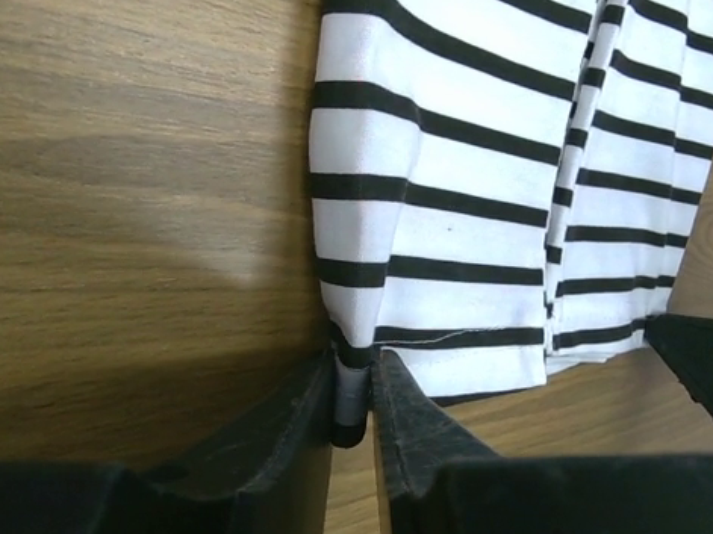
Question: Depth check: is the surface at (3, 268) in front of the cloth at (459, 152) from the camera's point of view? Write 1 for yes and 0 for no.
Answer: 1

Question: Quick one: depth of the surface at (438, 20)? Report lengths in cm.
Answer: About 14 centimetres.

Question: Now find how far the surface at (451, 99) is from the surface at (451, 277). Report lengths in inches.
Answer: About 2 inches.

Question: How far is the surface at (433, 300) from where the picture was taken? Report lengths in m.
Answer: About 0.16 metres.

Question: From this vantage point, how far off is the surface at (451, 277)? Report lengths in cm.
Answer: About 16 centimetres.

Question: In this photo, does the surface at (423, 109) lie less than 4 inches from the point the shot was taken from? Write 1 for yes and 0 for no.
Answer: 0

